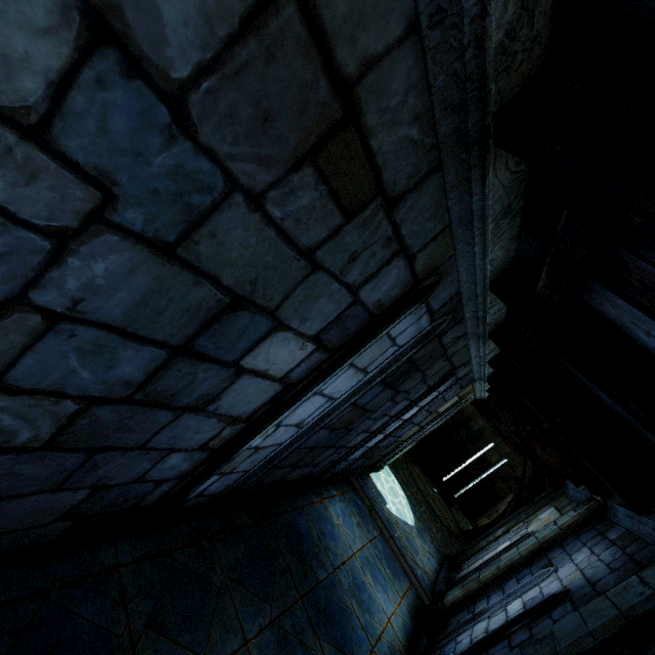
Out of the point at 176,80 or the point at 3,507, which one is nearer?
the point at 176,80

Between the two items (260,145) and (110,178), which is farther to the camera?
(260,145)

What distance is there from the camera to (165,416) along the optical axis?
2.16 meters

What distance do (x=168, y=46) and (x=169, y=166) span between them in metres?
0.33

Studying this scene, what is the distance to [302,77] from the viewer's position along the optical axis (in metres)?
1.13

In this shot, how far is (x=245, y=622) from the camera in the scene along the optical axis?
11.2ft

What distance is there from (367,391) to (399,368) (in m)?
0.49

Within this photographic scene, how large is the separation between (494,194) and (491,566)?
25.1 feet

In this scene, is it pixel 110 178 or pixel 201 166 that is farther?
pixel 201 166

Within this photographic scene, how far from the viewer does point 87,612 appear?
97.6 inches

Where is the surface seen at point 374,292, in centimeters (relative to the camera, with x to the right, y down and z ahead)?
(34, -26, 243)

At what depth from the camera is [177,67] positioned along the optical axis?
3.09 ft

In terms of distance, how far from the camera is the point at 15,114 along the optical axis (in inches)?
33.4

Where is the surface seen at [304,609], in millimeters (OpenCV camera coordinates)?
(-294, 3598, 4180)

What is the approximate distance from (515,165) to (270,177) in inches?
59.0

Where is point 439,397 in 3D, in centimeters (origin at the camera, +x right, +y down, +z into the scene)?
(237, 148, 693)

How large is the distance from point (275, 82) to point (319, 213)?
59 cm

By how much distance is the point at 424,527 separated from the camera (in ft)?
33.7

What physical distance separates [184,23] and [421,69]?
929 millimetres

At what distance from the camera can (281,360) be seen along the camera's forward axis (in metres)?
2.44

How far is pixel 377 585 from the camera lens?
5.89 meters

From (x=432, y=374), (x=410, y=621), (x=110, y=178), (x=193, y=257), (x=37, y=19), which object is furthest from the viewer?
(x=410, y=621)

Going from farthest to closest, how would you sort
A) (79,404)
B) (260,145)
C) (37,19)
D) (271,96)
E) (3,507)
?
(3,507) → (79,404) → (260,145) → (271,96) → (37,19)
